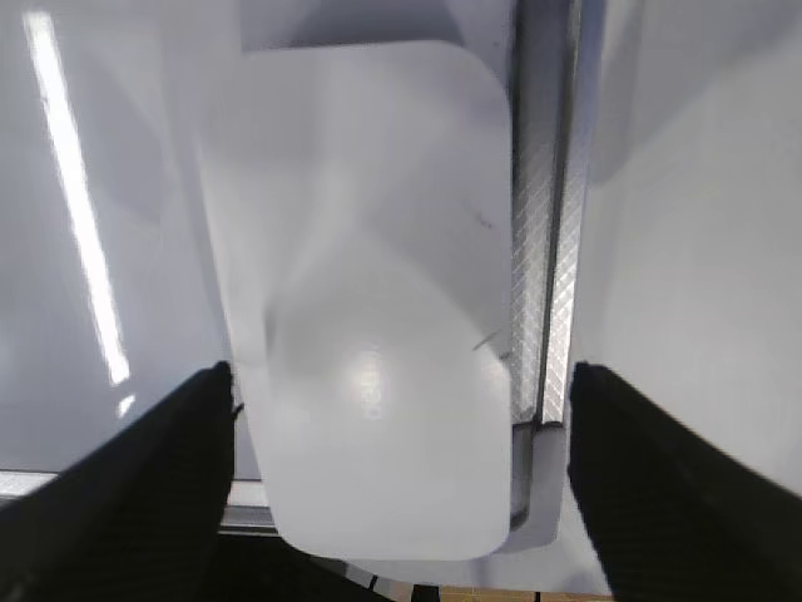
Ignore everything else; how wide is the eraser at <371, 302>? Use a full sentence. Edge to edge, the eraser at <371, 302> spans 0.060 m.
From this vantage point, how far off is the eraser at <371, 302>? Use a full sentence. The depth of the eraser at <371, 302> is 0.127 m.
